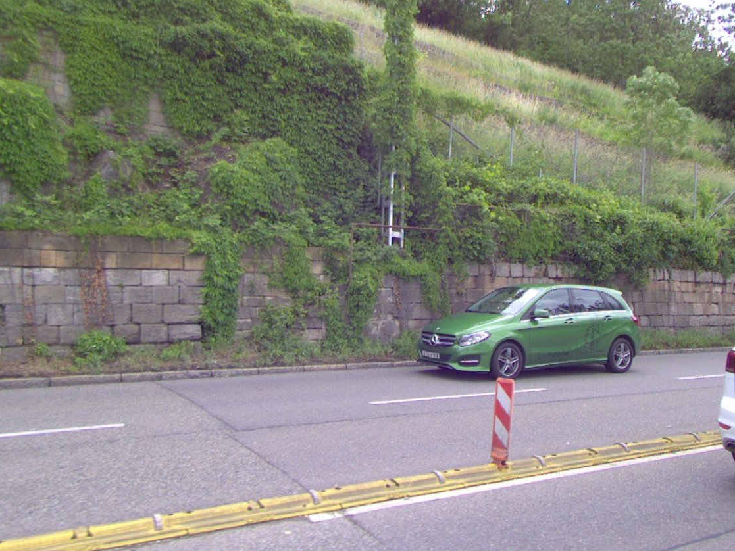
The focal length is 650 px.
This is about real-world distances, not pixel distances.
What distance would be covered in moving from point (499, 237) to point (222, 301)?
6318mm

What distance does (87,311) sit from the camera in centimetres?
1006

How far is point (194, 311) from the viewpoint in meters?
10.8

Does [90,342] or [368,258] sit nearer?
[90,342]

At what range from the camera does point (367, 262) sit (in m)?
12.7

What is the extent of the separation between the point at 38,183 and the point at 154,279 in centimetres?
255

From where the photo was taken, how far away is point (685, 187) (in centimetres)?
2448

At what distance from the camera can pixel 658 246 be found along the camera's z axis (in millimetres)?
16970

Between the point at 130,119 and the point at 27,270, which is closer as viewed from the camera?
the point at 27,270

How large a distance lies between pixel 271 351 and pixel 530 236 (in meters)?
6.72

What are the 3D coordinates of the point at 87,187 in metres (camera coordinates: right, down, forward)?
(-4.70, -1.43, 10.89)

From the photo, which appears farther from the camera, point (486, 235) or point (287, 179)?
point (486, 235)

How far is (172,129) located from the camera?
12877 mm

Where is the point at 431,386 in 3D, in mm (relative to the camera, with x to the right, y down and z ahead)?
(914, 1526, 9246)

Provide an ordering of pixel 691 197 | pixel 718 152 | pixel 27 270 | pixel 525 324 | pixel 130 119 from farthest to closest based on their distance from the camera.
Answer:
pixel 718 152, pixel 691 197, pixel 130 119, pixel 525 324, pixel 27 270

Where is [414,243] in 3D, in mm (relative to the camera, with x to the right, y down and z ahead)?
(1010, -654, 13830)

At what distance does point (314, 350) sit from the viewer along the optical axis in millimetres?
11618

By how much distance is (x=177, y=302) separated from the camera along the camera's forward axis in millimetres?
10817

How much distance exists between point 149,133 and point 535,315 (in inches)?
313

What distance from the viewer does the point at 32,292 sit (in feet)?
31.9

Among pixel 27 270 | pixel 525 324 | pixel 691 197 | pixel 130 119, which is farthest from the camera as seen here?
pixel 691 197

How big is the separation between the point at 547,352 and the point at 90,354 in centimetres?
736

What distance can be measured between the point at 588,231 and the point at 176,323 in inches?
387
